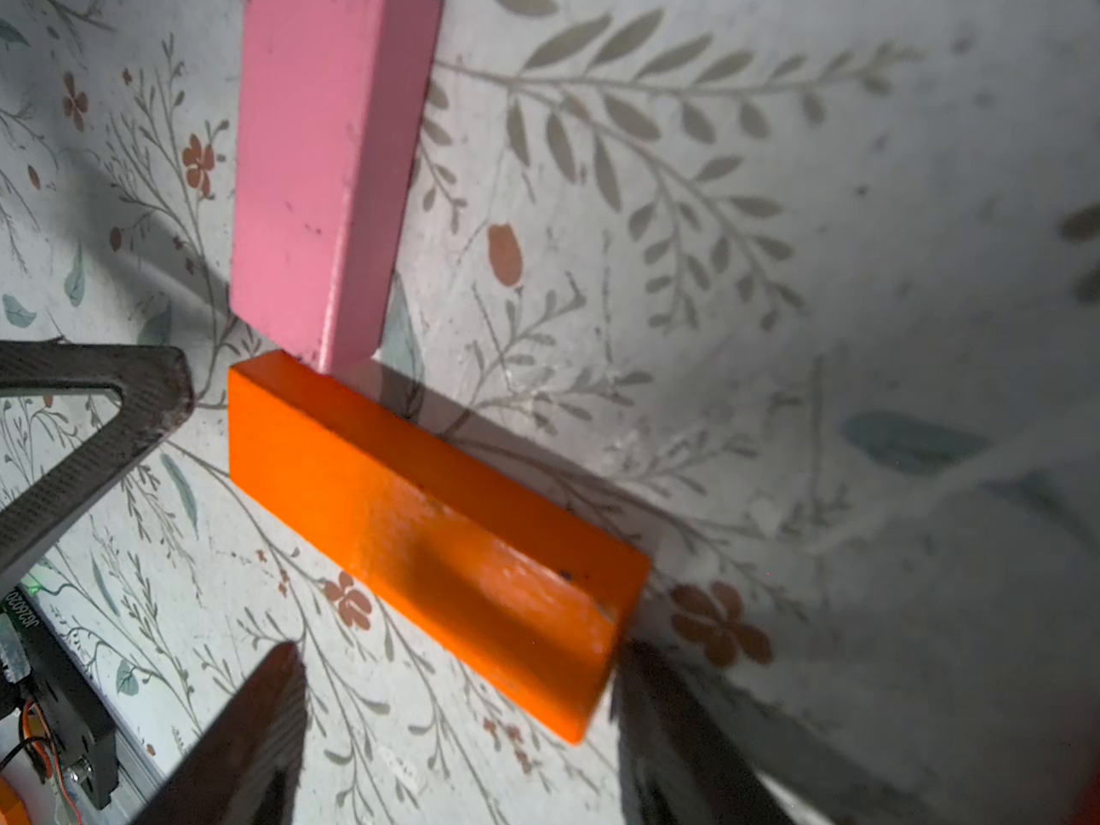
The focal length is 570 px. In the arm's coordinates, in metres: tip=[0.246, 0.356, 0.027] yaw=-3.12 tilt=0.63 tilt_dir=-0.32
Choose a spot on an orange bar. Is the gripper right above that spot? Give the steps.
Orange bar: pixel (427, 536)
Spot straight below the gripper: (470, 673)
Error right in the picture ≈ -0.009 m
Error up in the picture ≈ 0.021 m
Picture right, in the arm's axes = (cos(yaw), sin(yaw)) = (cos(-3.12), sin(-3.12)) = (-1.000, -0.022)
Picture up, in the arm's axes = (-sin(yaw), cos(yaw)) = (0.022, -1.000)
Move = error right × picture right + error up × picture up = -0.009 × (-1.000, -0.022) + 0.021 × (0.022, -1.000) = (0.009, -0.021) m
Target = tip + move = (0.246, 0.356) + (0.009, -0.021) = (0.255, 0.335) m
Length of the move = √(0.009² + (-0.021)²) = 0.023 m
Lined up (within 0.02 m)? 0.023 ≥ 0.02, so no
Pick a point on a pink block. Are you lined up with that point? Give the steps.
Pink block: pixel (325, 148)
Spot straight below the gripper: (470, 673)
Error right in the picture ≈ -0.027 m
Error up in the picture ≈ 0.079 m
Picture right, in the arm's axes = (cos(yaw), sin(yaw)) = (cos(-3.12), sin(-3.12)) = (-1.000, -0.022)
Picture up, in the arm's axes = (-sin(yaw), cos(yaw)) = (0.022, -1.000)
Move = error right × picture right + error up × picture up = -0.027 × (-1.000, -0.022) + 0.079 × (0.022, -1.000) = (0.029, -0.078) m
Target = tip + move = (0.246, 0.356) + (0.029, -0.078) = (0.275, 0.278) m
Length of the move = √(0.029² + (-0.078)²) = 0.083 m
Lined up (within 0.02 m)? 0.083 ≥ 0.02, so no
